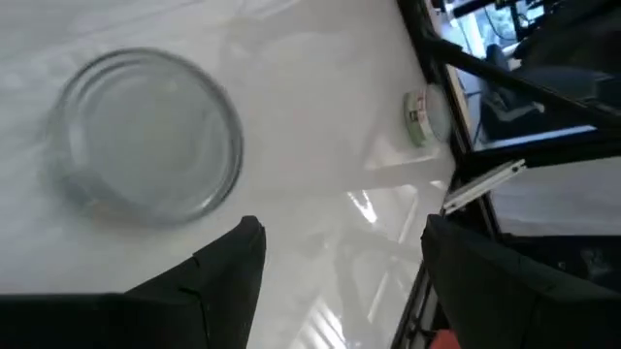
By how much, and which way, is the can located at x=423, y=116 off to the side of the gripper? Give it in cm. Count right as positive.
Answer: +14.2
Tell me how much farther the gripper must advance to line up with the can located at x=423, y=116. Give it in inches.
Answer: 13.5
